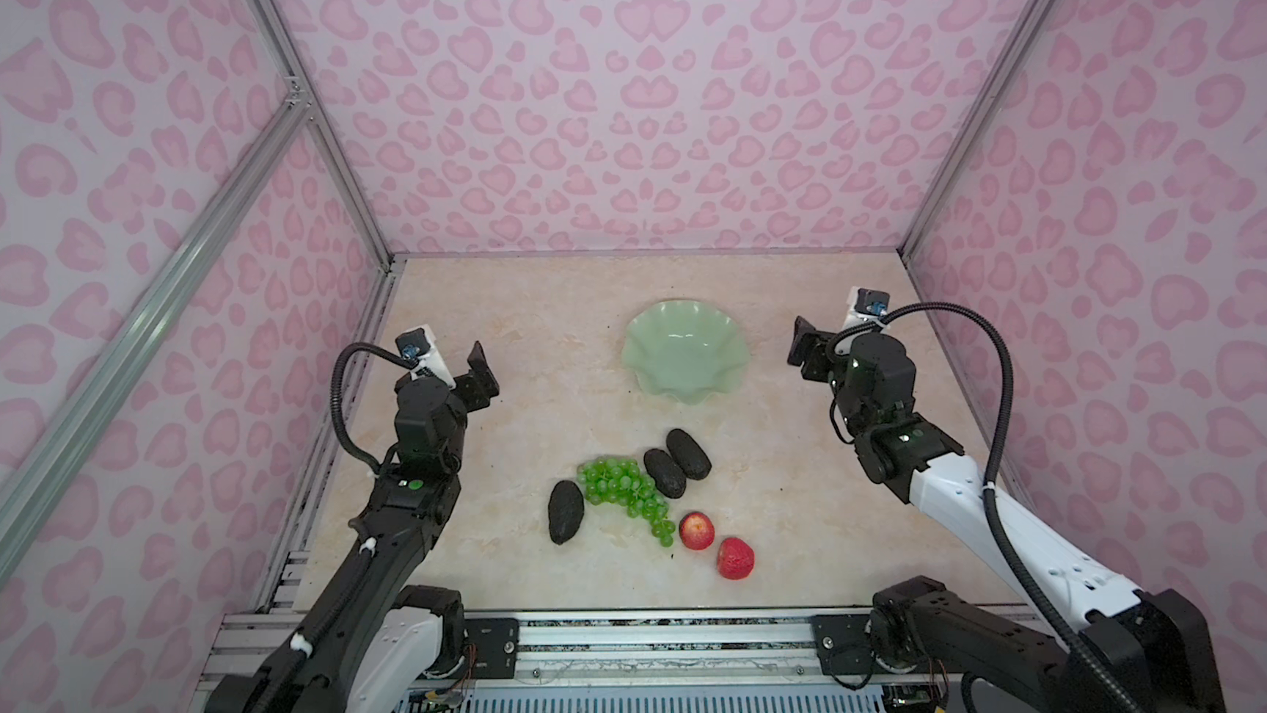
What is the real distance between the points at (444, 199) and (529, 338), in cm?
35.0
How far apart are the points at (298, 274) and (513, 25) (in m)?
0.57
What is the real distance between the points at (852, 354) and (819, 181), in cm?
60.9
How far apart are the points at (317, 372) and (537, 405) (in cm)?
42.2
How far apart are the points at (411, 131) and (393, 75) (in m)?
0.11
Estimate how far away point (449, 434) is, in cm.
63.8
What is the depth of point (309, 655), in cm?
43.2
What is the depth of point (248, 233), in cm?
84.6
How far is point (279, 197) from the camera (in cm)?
92.0
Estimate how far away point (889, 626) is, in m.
0.66
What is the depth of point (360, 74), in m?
0.95
